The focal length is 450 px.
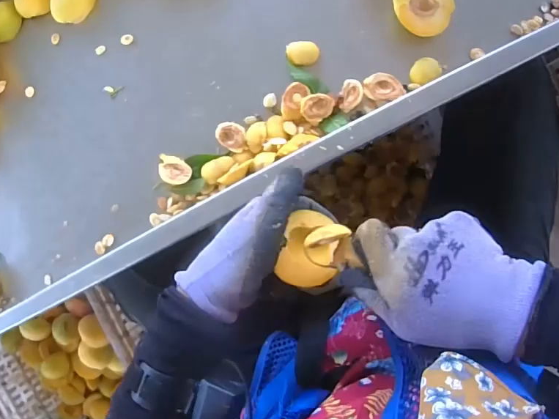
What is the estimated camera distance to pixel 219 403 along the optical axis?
0.317m

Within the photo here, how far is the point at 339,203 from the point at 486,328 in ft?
1.589

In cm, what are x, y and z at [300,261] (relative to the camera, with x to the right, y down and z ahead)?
(1.7, 4.0, 35.0)

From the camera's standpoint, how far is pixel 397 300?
0.284m

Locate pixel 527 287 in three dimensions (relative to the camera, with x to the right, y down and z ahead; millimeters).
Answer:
(165, 47, 260)

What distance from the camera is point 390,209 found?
0.751 metres

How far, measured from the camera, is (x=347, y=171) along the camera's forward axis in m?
0.724

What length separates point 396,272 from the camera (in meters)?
0.281

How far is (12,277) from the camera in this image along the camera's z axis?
1.644ft

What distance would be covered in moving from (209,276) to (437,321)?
0.165 m

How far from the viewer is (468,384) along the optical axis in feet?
0.792

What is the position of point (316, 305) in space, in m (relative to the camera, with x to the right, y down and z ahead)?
(0.052, 0.130, 0.607)

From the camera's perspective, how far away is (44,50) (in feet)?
1.568

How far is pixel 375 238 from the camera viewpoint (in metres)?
0.300
